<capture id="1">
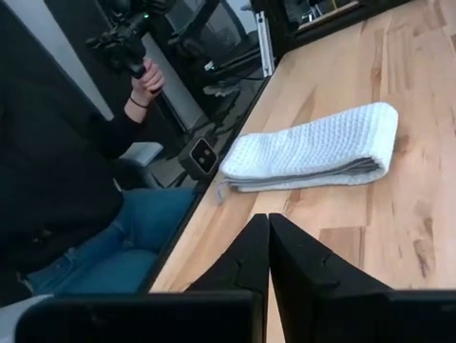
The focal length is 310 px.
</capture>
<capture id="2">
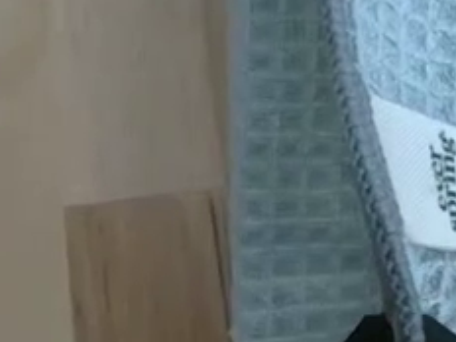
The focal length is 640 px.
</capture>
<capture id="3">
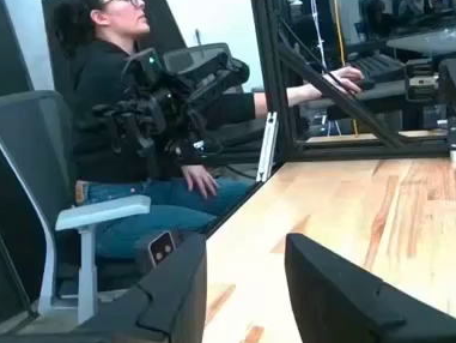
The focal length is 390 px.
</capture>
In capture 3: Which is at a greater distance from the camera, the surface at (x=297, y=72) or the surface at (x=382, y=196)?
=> The surface at (x=297, y=72) is more distant.
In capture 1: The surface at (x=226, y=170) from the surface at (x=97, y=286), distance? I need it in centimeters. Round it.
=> Somewhere around 53 centimetres.
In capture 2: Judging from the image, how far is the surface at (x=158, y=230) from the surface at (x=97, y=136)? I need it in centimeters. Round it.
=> Looks like 3 centimetres.
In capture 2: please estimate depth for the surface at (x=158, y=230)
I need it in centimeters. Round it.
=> It's roughly 16 centimetres from the lens.
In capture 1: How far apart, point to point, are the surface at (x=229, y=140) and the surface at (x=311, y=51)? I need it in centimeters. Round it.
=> Looks like 28 centimetres.
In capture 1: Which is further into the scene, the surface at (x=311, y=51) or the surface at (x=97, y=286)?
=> I think the surface at (x=97, y=286).
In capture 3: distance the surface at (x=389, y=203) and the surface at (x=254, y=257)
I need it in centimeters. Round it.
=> Roughly 21 centimetres.
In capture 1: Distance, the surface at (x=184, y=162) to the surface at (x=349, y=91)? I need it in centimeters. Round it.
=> Somewhere around 25 centimetres.
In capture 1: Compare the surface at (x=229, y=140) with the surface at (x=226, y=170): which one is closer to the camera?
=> Closer: the surface at (x=226, y=170)
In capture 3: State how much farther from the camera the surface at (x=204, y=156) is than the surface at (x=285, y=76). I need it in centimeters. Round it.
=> Depth difference is 15 centimetres.
